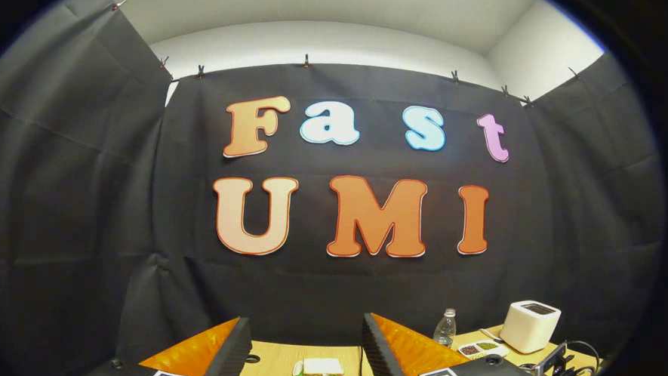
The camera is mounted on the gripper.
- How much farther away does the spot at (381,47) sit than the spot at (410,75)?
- 22.8 cm.
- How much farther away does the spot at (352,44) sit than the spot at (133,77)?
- 58.6 cm.
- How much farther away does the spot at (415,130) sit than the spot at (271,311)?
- 16.6 cm.
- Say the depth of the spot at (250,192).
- 84.8 cm.
